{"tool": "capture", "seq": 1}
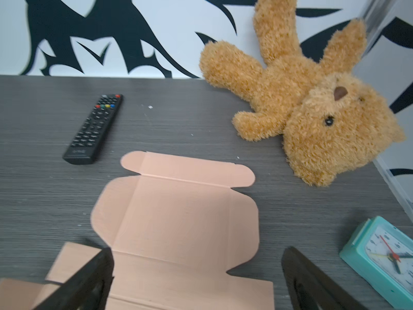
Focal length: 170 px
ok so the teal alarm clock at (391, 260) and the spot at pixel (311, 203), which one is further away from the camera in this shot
the spot at pixel (311, 203)
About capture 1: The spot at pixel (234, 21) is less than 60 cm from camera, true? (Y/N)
Y
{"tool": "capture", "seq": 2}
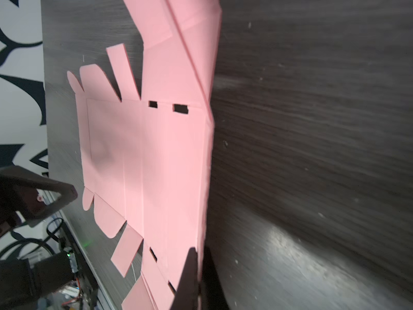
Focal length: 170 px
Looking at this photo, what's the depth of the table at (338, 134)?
8.9 cm
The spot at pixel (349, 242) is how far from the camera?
9.1 cm
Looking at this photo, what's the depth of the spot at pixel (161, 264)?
16.0 cm
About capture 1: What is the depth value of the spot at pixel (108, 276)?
8.4 cm
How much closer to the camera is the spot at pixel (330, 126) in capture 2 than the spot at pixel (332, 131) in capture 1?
13.4 cm
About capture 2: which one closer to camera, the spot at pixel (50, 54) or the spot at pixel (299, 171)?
the spot at pixel (299, 171)
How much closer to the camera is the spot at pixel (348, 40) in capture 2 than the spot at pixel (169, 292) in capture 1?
9.7 cm
